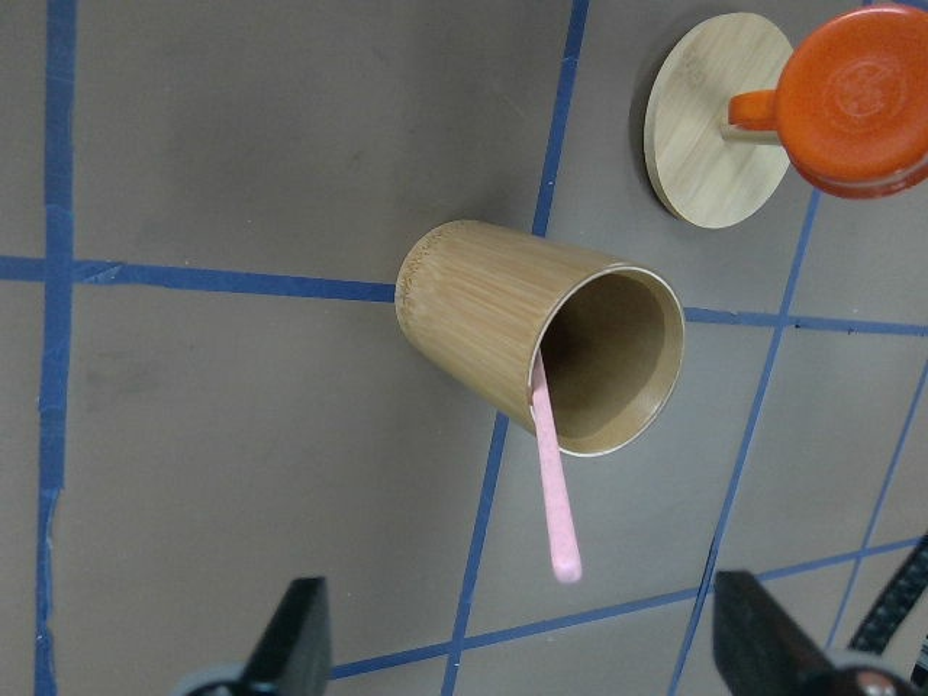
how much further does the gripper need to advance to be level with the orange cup approx. 11.8 cm
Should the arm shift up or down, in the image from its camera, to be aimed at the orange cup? up
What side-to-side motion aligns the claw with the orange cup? right 13.8 cm
